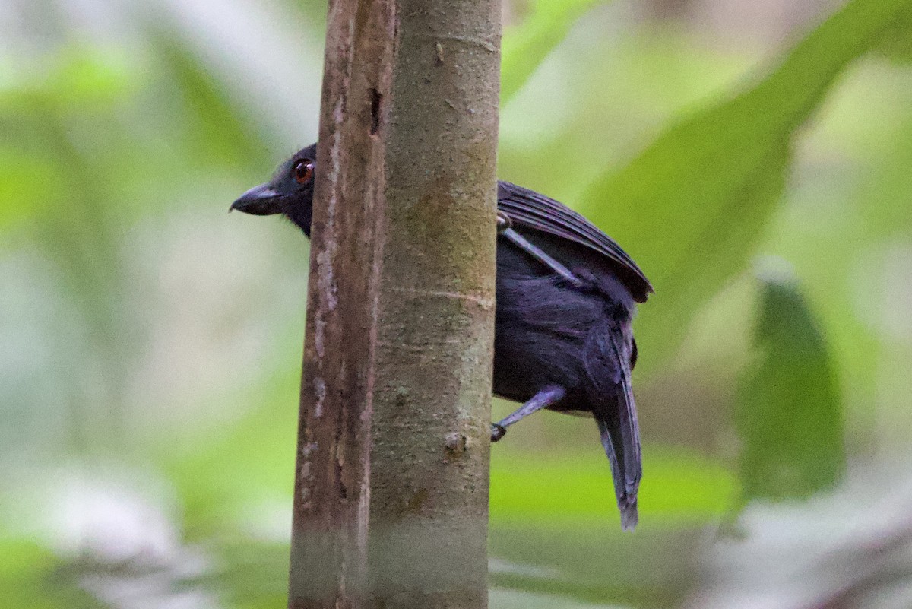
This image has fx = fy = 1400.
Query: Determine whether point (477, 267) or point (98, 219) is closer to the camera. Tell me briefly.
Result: The closer one is point (98, 219).
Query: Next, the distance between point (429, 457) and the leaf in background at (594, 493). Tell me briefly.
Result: It's about 0.175 meters.
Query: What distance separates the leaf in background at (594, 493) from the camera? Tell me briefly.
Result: It's roughly 0.526 meters from the lens.
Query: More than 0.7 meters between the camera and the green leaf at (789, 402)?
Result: no
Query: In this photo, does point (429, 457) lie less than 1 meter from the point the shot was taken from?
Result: yes
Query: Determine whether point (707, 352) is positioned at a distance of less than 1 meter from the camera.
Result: yes
